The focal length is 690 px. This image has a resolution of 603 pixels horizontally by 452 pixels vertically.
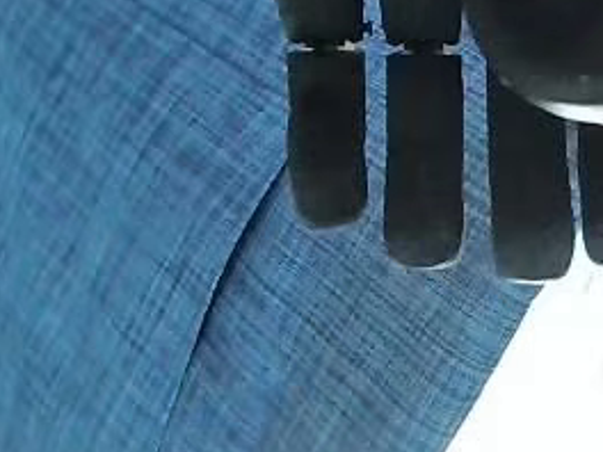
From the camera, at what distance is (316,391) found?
32.0 cm

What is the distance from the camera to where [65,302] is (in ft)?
1.325

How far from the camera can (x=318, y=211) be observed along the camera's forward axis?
6.08 inches

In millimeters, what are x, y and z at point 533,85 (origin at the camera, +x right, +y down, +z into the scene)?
(25, -15, 71)

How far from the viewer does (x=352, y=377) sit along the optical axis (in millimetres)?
308

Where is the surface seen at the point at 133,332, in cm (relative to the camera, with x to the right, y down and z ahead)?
(-7.7, 4.9, 37.7)

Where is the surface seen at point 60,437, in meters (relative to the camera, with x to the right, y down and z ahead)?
(-0.116, 0.105, 0.413)

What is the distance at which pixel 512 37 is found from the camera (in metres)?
0.069

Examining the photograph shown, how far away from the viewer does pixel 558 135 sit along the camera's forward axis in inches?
5.40

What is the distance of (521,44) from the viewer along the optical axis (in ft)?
0.224

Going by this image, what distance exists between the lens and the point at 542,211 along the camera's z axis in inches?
5.59

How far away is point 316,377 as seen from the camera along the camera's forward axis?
32.0 cm
